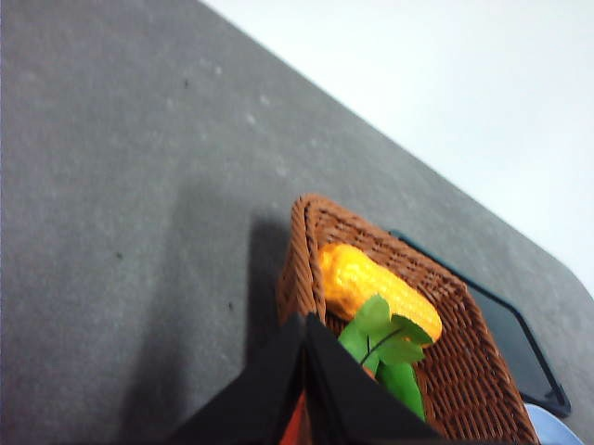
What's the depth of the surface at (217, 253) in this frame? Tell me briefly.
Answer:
The depth of the surface at (217, 253) is 30.0 centimetres.
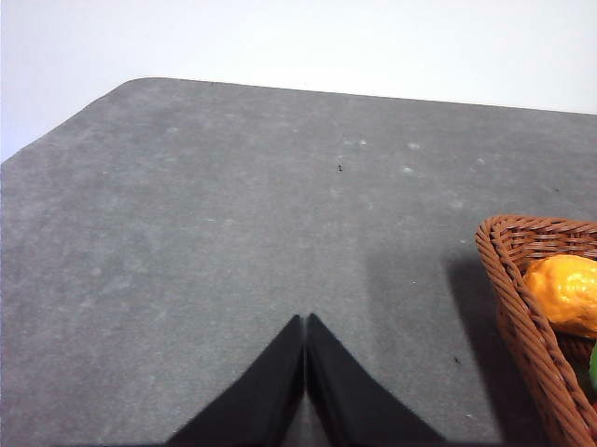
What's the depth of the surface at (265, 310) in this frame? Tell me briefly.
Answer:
The depth of the surface at (265, 310) is 29.4 centimetres.
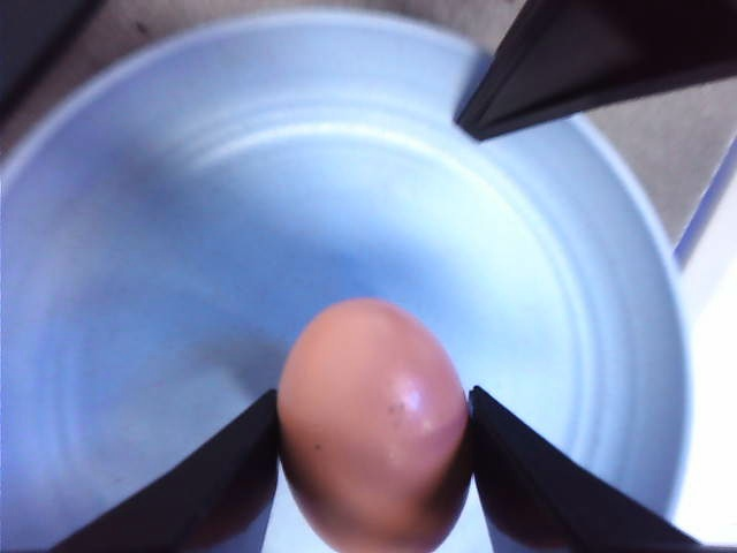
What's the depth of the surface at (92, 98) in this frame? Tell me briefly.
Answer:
The depth of the surface at (92, 98) is 14.3 centimetres.
